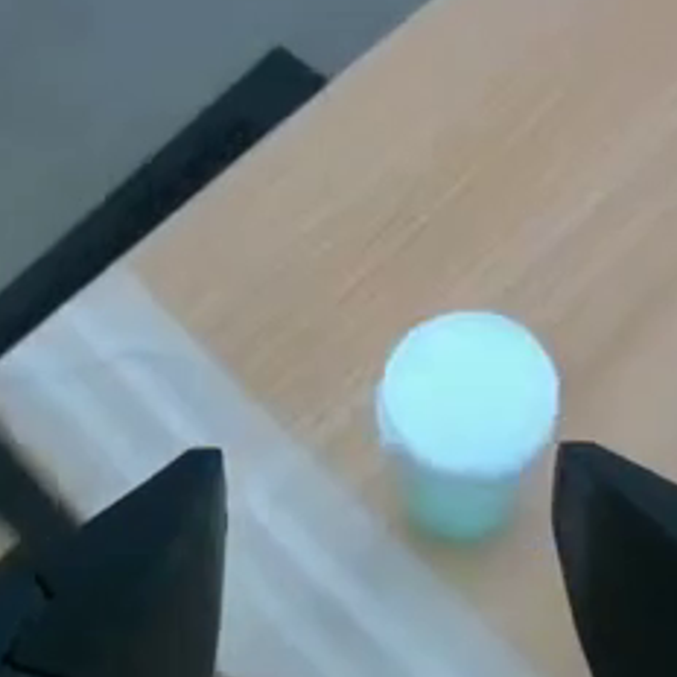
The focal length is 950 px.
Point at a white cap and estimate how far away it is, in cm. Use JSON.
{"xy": [471, 374], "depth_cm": 14.0}
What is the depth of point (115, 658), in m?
0.065
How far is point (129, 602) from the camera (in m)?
0.069
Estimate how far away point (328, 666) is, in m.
0.183
